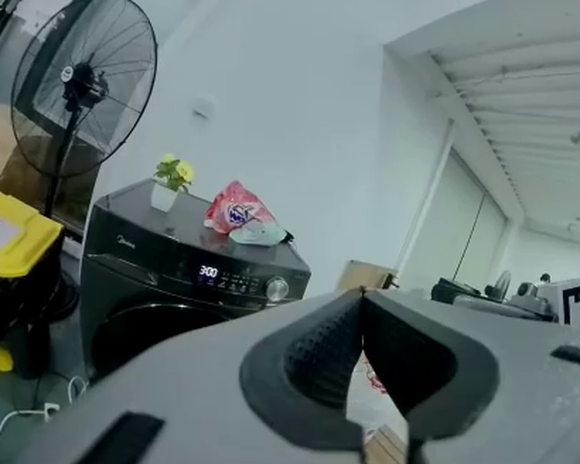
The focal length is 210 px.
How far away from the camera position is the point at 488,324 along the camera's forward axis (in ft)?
0.186

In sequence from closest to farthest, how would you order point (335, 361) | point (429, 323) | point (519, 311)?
1. point (429, 323)
2. point (335, 361)
3. point (519, 311)

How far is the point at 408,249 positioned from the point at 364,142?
1.175 metres

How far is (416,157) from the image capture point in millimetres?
1637

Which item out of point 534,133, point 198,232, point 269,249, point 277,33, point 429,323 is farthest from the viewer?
point 534,133

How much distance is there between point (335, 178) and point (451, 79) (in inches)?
64.75

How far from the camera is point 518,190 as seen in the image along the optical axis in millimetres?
2426

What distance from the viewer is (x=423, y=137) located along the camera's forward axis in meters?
1.593

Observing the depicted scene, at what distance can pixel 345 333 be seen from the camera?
3.78 inches

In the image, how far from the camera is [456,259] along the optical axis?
274.9 cm

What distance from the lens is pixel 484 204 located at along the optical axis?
2684mm

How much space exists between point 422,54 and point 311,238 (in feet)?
6.025

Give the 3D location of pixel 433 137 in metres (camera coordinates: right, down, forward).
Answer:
(1.390, -0.913, 1.638)

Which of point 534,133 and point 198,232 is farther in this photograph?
point 534,133

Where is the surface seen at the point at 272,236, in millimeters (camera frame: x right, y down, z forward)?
(-56, 16, 705)

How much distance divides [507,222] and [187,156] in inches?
234.43

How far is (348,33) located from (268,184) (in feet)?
4.032

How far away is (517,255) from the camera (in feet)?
10.655

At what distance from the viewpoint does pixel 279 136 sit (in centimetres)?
123.6

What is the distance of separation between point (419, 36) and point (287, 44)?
95.4cm

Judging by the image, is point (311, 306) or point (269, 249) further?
point (269, 249)

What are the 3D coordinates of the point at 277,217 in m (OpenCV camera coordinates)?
(-0.079, -0.094, 1.409)
